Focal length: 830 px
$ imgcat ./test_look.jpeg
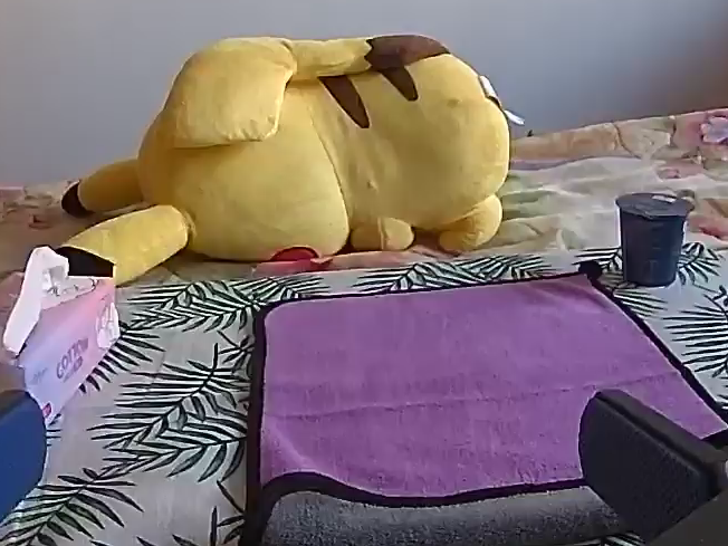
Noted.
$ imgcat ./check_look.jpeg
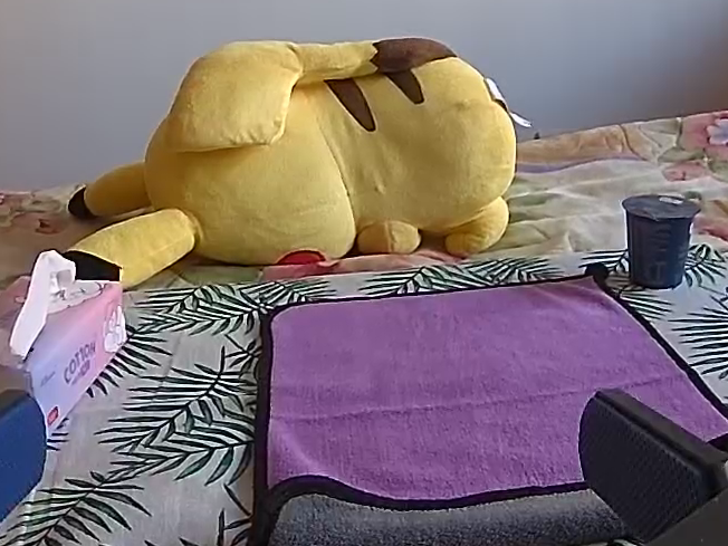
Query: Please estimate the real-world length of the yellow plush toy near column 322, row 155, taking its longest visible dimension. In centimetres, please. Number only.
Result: 37.7
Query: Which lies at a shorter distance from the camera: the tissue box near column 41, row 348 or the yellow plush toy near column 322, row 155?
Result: tissue box
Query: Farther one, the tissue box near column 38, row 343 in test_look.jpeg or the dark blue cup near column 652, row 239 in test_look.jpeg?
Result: dark blue cup
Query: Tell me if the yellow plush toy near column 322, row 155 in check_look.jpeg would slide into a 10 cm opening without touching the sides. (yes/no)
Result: No
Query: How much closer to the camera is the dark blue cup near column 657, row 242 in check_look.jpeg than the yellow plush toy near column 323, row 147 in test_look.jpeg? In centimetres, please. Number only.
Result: 17.8
